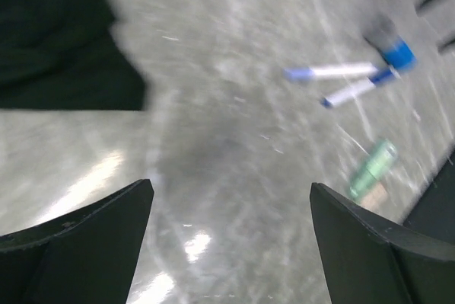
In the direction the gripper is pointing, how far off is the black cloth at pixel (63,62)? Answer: I'd say 14.4 cm.
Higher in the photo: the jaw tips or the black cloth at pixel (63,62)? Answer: The black cloth at pixel (63,62) is higher in the photo.
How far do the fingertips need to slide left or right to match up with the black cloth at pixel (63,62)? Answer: Looks like 15.5 cm left.
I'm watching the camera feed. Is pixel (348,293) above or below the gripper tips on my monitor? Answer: In the image, pixel (348,293) is below the gripper tips.
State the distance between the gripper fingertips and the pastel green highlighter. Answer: Around 27.0 cm, I'd say.
